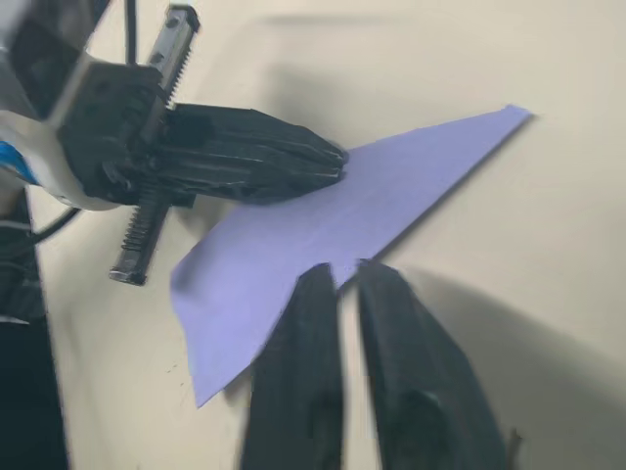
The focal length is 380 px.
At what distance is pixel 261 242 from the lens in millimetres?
157

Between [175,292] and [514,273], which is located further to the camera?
[175,292]

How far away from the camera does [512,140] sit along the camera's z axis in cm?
11.4

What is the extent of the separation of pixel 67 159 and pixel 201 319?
3.23 inches

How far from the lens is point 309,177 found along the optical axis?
14.0 cm

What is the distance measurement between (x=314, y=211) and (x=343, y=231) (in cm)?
1.7

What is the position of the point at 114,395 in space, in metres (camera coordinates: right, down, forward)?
(-0.098, 0.080, 0.189)

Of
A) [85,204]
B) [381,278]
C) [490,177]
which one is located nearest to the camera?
[381,278]

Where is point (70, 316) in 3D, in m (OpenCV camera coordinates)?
(-0.156, 0.054, 0.245)

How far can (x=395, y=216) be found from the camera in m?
0.125

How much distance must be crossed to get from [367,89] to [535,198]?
0.080 metres

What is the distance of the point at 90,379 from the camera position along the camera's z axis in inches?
8.17

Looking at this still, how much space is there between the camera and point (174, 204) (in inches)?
6.60

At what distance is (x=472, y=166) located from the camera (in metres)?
0.117

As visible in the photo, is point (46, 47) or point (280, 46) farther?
point (280, 46)

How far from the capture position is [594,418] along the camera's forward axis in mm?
84

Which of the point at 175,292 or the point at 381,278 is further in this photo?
the point at 175,292

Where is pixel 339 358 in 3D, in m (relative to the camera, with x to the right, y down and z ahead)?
(0.005, 0.022, 0.066)

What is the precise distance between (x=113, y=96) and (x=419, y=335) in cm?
13.8

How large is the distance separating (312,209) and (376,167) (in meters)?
0.028

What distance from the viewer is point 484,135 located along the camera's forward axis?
0.118m

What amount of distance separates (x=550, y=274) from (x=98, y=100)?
0.159 metres

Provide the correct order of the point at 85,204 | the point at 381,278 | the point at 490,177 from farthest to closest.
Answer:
1. the point at 85,204
2. the point at 490,177
3. the point at 381,278
